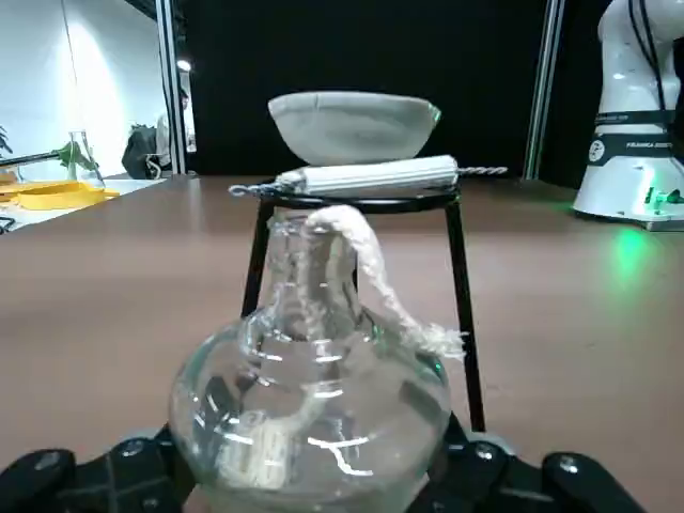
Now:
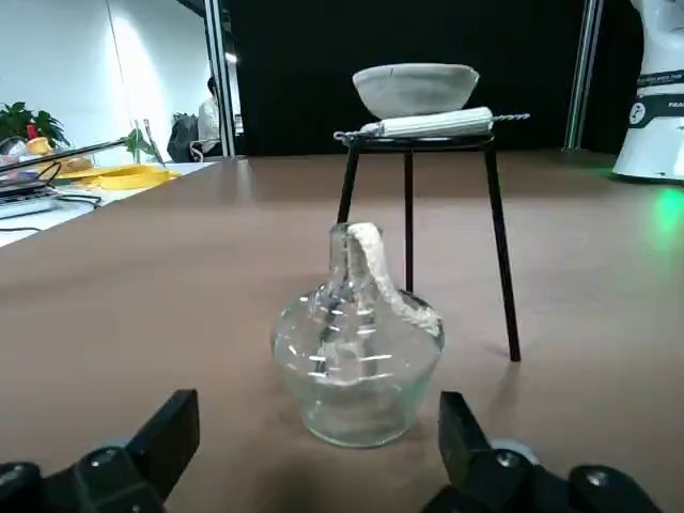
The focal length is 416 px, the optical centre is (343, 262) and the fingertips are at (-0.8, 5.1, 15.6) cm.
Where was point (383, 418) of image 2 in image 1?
out of view
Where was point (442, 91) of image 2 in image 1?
[390, 132]
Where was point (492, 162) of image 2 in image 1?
[454, 220]
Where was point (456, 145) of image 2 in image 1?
[408, 210]
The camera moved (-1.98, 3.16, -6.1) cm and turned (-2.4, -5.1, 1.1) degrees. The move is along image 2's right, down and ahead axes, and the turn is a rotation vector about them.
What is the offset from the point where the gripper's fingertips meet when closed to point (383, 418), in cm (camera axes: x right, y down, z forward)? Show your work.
Same point in image 1: out of view, so can't triangulate
Estimated depth ≈ 17.3 cm
Right of the camera = (x - centre x) * depth / focal length = (383 - 343) * 17.3 / 416 = 1.7 cm
Down from the camera = (y - centre y) * depth / focal length = (418 - 262) * 17.3 / 416 = 6.5 cm
Offset = (right, down, depth) - fingertips = (1.7, 6.5, 17.3) - (-0.8, 5.1, 15.6) = (2.5, 1.4, 1.7) cm
Would closing now pinch that exact spot? no
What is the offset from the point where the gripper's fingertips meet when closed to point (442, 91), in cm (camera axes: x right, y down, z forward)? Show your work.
Same point in image 1: (390, 132)
Lens distortion: small, but the point shifts too little to triangulate reliably
Estimated depth ≈ 19.3 cm
Right of the camera = (x - centre x) * depth / focal length = (442 - 343) * 19.3 / 416 = 4.6 cm
Down from the camera = (y - centre y) * depth / focal length = (91 - 262) * 19.3 / 416 = -7.9 cm
Offset = (right, down, depth) - fingertips = (4.6, -7.9, 19.3) - (-0.8, 5.1, 15.6) = (5.4, -13.0, 3.7) cm
Would closing now pinch that exact spot? no
